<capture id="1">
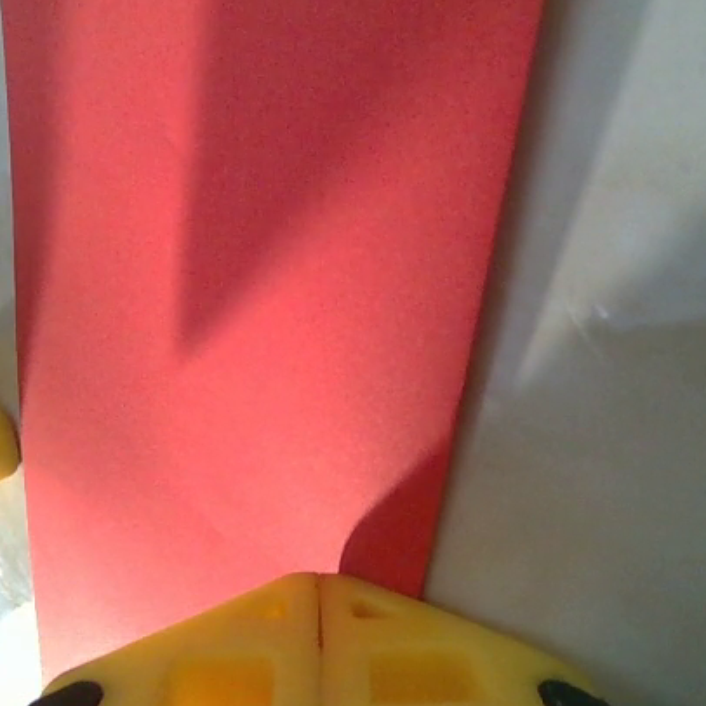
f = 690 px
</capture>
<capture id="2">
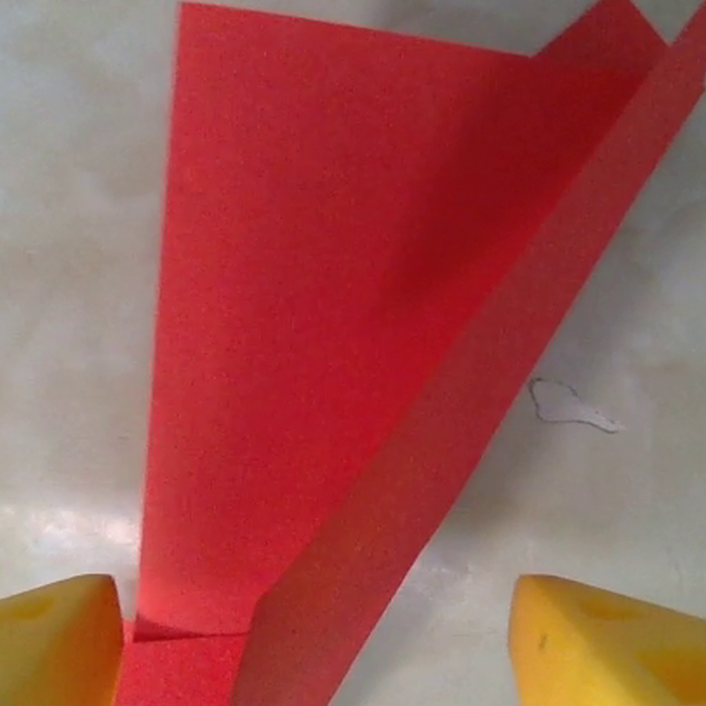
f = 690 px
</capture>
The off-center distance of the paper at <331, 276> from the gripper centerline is 2 millimeters to the right.
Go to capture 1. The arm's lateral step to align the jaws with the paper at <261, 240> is 7 millimeters to the left.
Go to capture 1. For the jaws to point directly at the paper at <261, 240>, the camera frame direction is up.
